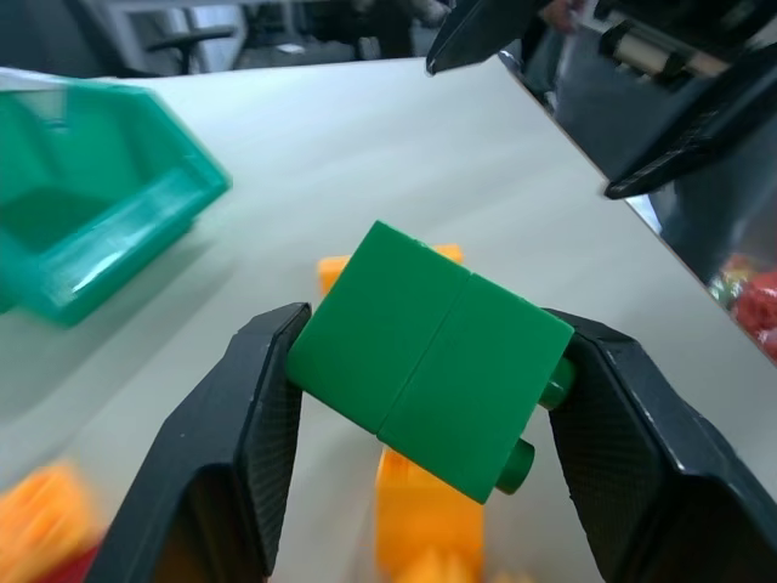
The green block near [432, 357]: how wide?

3.9 centimeters

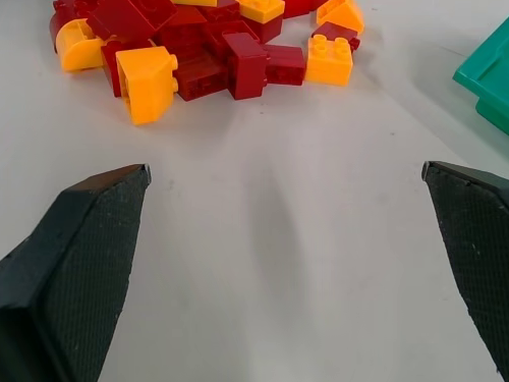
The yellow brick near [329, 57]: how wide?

3.0 centimeters

